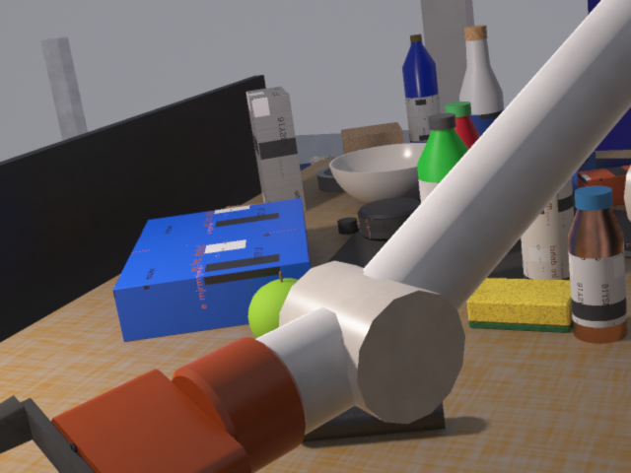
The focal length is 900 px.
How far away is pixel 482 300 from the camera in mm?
831

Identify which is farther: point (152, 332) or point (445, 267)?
point (152, 332)

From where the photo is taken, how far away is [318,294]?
0.507 metres

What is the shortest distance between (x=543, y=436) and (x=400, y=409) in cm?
20.6

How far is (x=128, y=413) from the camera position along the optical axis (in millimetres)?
440

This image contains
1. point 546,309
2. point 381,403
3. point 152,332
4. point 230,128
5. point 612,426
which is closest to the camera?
point 381,403

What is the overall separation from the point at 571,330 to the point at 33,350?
54.1 centimetres

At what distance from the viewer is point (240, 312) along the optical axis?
92.4 centimetres

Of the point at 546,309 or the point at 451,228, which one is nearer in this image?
the point at 451,228

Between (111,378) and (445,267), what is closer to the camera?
(445,267)

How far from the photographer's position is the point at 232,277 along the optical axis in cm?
91.3

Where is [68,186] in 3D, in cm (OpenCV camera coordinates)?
(-33.0, -6.6, 120.7)

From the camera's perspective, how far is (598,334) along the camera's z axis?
77.3cm

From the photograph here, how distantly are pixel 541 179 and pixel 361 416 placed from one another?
0.794ft

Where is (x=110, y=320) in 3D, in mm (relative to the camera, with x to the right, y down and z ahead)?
(-225, 93, 995)

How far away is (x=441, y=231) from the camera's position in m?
0.504

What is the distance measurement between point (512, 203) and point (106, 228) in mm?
867

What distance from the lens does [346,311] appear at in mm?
481

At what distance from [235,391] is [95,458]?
0.071 metres

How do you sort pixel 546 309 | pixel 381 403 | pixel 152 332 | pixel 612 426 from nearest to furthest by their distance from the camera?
pixel 381 403 < pixel 612 426 < pixel 546 309 < pixel 152 332

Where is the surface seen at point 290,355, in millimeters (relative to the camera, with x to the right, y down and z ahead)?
(-13, 60, 460)

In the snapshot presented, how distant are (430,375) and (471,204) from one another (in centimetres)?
9.9

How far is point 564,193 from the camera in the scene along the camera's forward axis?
88.4 centimetres
